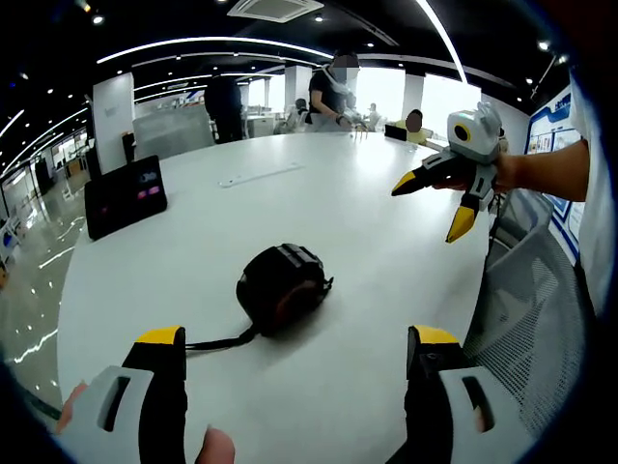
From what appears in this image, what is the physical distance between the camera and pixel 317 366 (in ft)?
0.58

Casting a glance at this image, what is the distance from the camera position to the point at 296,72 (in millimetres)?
4450

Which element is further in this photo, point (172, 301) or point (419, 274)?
point (419, 274)

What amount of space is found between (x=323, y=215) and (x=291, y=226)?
7.8 centimetres

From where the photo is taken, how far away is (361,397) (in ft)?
0.48

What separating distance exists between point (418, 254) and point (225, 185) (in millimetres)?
495

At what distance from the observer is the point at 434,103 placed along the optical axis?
3.41 m

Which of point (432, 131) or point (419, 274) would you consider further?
point (432, 131)

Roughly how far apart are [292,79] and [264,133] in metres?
2.99

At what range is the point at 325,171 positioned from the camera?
63.9 centimetres

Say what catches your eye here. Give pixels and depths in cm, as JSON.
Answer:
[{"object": "tape measure", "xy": [281, 287], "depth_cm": 16.1}]

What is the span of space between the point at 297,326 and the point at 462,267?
0.31 m

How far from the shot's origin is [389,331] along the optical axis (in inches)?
8.16

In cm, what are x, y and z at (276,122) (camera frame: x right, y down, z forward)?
(-50.7, -212.7, 343.9)

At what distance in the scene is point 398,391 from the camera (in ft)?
0.48

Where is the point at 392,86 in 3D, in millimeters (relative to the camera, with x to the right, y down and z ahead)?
(2312, -3838, 3892)

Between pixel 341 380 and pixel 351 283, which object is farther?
pixel 351 283

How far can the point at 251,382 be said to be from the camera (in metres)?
0.16
